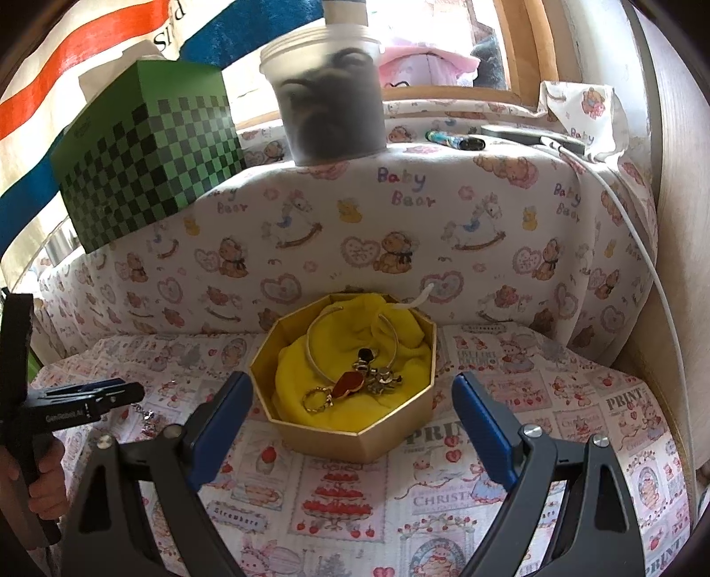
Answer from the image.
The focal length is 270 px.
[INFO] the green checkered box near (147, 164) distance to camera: 0.136 meters
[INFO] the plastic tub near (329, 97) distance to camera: 0.147 meters
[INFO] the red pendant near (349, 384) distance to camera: 0.170 meters
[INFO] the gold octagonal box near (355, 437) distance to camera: 0.121 meters
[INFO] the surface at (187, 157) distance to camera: 0.164 meters
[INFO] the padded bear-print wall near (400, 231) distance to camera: 0.181 meters
